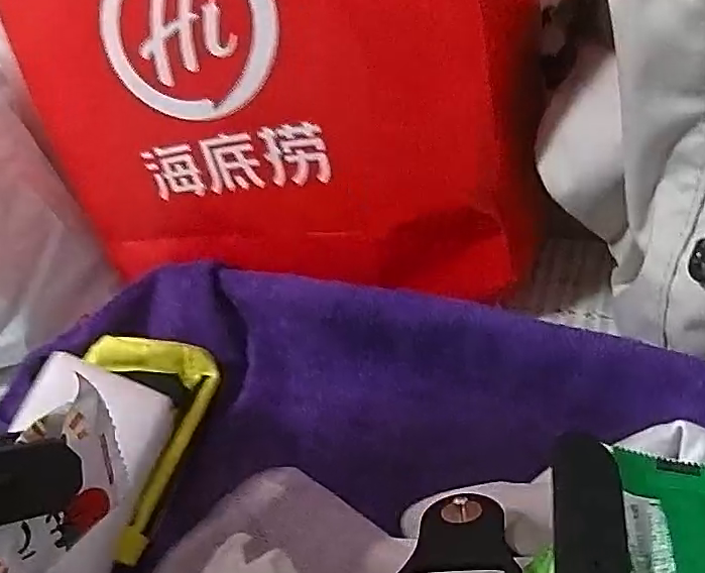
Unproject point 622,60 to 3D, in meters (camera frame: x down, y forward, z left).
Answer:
(-0.080, 0.182, -0.083)

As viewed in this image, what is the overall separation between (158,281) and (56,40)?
13.6 centimetres

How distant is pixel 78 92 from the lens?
10.65 inches

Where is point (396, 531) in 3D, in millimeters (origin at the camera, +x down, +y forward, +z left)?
(82, 198, -14)

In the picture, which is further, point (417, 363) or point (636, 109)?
point (417, 363)

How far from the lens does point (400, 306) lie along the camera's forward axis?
0.806 feet

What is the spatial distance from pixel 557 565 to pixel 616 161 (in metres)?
0.15

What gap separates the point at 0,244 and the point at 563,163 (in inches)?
11.57

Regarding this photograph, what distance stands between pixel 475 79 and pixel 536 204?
0.258 feet

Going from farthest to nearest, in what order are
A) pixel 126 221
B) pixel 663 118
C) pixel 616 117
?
pixel 126 221, pixel 616 117, pixel 663 118

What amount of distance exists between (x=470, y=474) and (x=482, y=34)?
157 mm

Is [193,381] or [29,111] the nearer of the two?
[193,381]

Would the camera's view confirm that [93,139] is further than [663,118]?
Yes

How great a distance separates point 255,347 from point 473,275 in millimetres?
104

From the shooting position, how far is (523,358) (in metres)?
0.22

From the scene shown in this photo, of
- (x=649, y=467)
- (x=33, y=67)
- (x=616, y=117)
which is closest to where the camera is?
(x=649, y=467)

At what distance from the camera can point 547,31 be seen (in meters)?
0.27

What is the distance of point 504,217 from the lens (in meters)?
0.25

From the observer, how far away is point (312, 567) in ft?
0.57

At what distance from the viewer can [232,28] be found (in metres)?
0.23

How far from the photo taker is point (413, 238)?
0.845 ft

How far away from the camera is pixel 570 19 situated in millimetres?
245

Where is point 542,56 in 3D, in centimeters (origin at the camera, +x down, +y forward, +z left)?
(-11.0, 26.6, -8.1)
